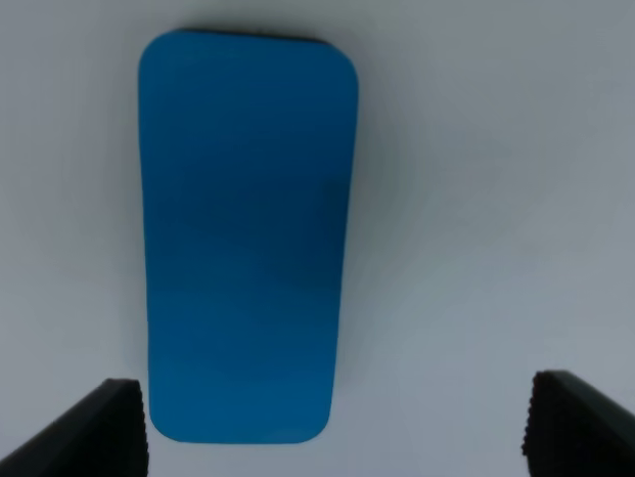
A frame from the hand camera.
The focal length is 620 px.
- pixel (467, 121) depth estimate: 170 millimetres
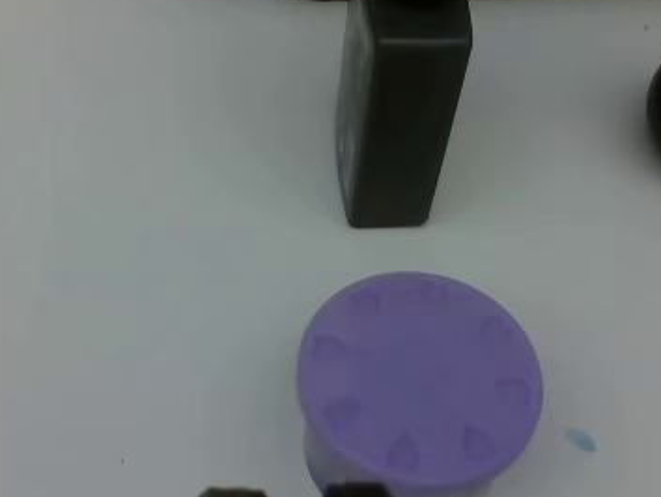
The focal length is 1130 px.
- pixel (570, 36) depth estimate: 525 millimetres
